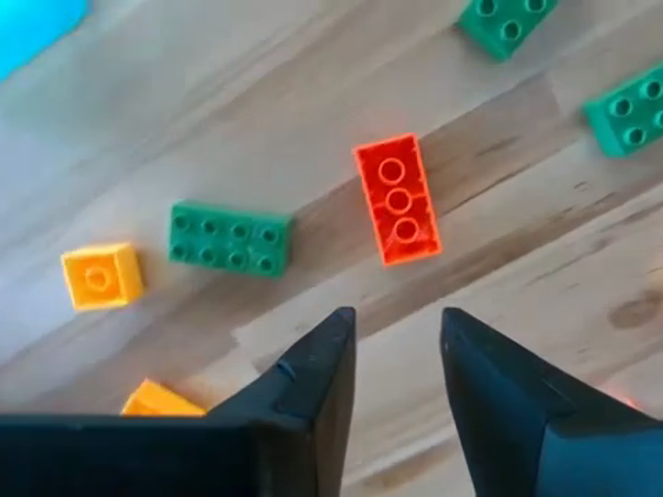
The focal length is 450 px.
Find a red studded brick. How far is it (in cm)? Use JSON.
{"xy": [395, 198], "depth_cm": 23.5}
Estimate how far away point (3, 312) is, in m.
0.282
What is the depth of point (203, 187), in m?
0.257
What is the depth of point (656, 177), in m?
0.245
